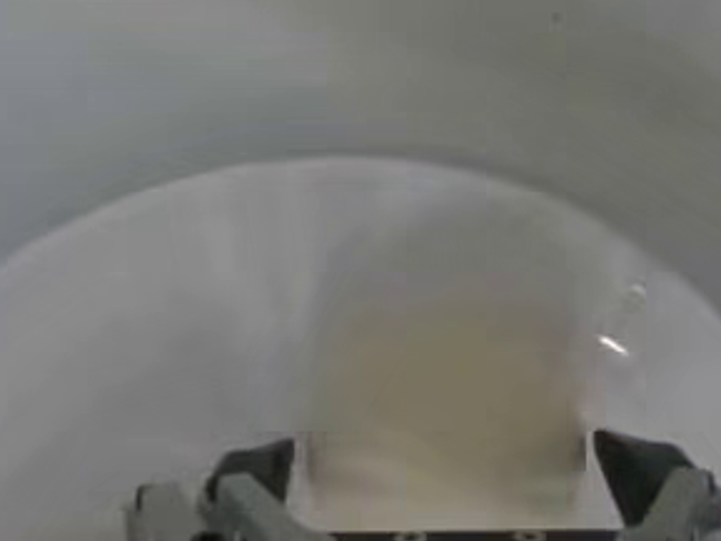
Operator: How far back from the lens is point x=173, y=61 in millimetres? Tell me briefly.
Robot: Close to 236 mm.
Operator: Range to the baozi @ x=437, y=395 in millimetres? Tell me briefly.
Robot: 239 mm.
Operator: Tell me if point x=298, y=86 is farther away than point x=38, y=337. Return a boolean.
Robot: True
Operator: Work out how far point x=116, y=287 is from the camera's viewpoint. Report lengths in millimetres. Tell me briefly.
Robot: 211 mm, roughly.
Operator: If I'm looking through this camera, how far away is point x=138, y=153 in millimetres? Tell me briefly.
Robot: Approximately 234 mm.
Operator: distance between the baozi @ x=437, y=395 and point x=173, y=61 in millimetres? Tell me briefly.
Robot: About 122 mm, straight-line.
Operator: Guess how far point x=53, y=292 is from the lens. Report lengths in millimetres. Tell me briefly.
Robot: Roughly 206 mm from the viewpoint.
